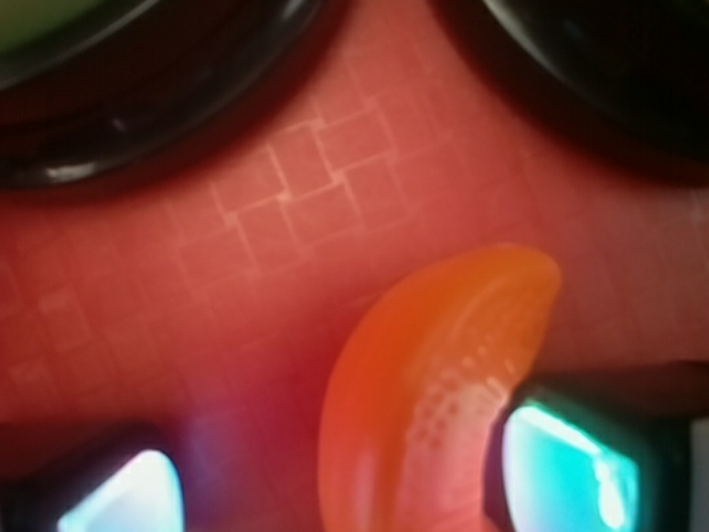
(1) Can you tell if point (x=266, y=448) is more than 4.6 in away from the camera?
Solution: No
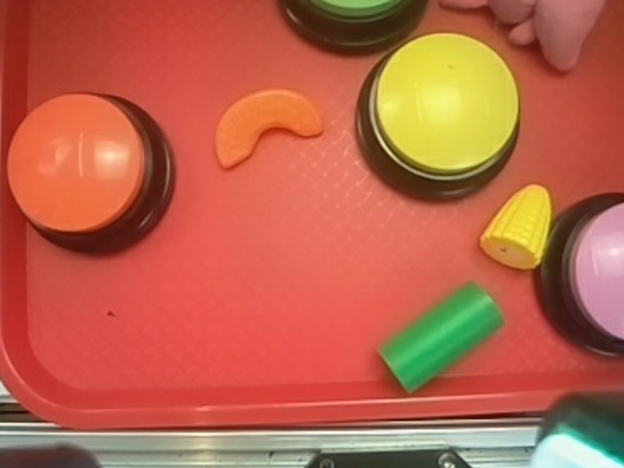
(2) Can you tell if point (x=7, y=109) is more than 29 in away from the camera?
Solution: No
